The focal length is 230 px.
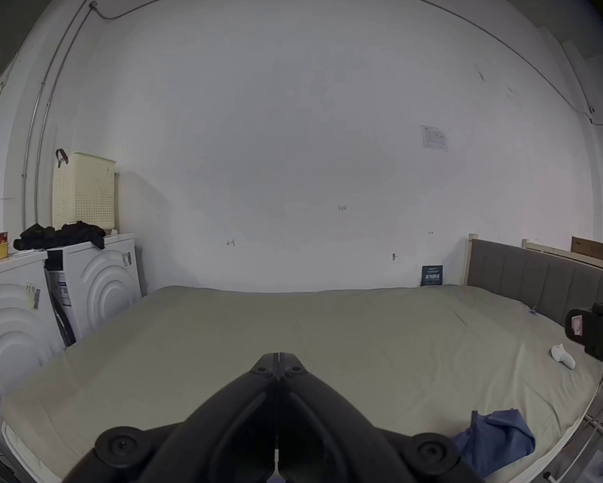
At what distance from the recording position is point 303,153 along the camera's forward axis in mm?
1226

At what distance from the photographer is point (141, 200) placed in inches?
46.66

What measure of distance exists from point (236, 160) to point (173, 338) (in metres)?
0.99

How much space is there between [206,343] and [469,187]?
5.896 ft

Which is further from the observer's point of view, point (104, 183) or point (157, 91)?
point (157, 91)

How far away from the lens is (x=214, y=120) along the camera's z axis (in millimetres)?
1172

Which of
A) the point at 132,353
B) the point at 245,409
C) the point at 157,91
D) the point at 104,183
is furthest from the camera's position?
the point at 157,91

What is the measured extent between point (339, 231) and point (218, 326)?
2.704ft

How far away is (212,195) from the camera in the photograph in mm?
1217

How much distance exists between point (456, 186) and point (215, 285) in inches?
67.48

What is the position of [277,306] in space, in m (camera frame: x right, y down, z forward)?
(-0.106, 0.289, 0.967)

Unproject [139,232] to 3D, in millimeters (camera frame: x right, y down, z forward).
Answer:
(-1040, -78, 1203)

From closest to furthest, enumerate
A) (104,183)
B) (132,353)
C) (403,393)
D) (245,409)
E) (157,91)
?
(245,409) < (403,393) < (132,353) < (104,183) < (157,91)

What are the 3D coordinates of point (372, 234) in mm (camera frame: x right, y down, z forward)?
(418, -44, 1289)

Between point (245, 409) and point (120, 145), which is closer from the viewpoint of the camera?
point (245, 409)

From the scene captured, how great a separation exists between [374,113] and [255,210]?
0.95 metres

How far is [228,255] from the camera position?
4.101ft

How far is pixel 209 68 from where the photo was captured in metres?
1.13

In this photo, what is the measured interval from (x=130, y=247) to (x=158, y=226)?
0.761 ft

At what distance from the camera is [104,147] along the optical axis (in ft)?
3.67

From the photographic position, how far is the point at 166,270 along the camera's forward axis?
123.4cm

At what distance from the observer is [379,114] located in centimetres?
122.7
